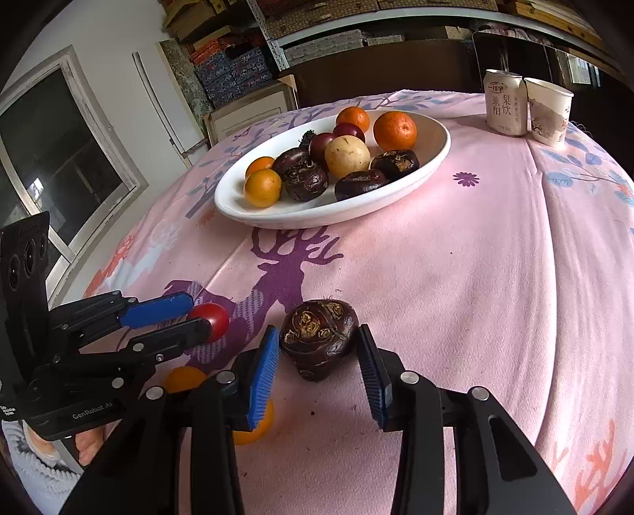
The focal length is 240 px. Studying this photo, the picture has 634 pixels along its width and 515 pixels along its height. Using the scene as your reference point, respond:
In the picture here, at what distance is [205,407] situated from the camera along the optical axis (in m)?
0.061

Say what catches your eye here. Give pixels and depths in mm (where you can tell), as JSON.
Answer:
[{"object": "paper cup", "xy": [549, 111]}, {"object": "white oval plate", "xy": [432, 157]}, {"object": "drink can", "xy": [503, 101]}, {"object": "red tomato", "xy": [213, 319], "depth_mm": 145}, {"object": "dark water chestnut", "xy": [318, 334]}]

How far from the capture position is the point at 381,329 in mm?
128

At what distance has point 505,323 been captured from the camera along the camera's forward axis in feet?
0.327

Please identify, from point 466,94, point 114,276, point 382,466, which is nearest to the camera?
point 382,466

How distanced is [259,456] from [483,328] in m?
0.135

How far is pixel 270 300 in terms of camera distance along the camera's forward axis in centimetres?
16.6

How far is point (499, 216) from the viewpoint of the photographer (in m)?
0.144

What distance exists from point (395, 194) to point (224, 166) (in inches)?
14.98

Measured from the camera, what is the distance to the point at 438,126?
0.199m

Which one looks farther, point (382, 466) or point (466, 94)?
point (466, 94)

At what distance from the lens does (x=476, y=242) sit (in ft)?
0.457

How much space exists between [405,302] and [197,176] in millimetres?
467

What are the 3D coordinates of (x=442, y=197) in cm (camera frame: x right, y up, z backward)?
(10.1, 5.9, -17.6)

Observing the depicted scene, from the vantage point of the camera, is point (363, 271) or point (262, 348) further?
point (363, 271)

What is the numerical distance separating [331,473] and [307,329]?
0.242ft

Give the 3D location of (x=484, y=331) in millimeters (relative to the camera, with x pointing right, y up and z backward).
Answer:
(86, -32, -103)

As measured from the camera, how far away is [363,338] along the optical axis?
0.109 meters
